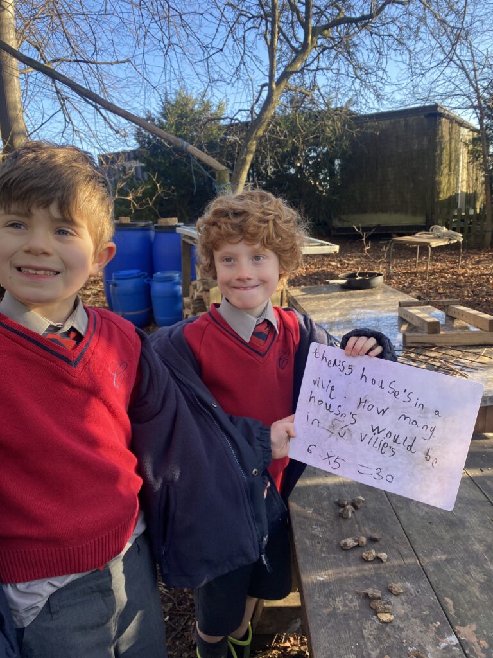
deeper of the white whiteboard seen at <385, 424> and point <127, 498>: The white whiteboard seen at <385, 424>
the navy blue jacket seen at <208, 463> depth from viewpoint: 957 millimetres
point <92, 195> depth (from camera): 880 millimetres
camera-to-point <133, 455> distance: 921 millimetres
